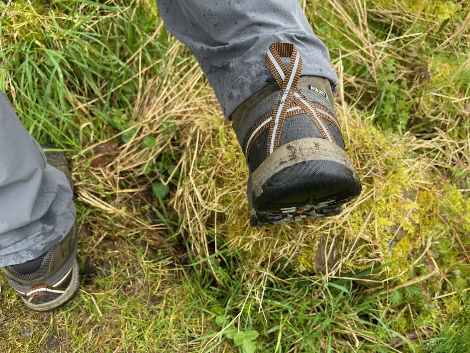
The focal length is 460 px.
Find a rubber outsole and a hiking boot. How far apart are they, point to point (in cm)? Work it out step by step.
Rubber outsole: pixel (302, 182), depth ≈ 34.5 cm
Hiking boot: pixel (293, 145), depth ≈ 35.7 cm
Gap in the image plane ≈ 2.9 cm
Depth gap = 35.7 - 34.5 = 1.2 cm
Straight-line distance = sqrt(gap in the image plane^2 + depth gap^2) = sqrt(2.9^2 + 1.2^2) = 3.1 cm
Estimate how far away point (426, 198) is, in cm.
52.7
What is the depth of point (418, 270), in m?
0.52
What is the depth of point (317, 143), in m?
0.36
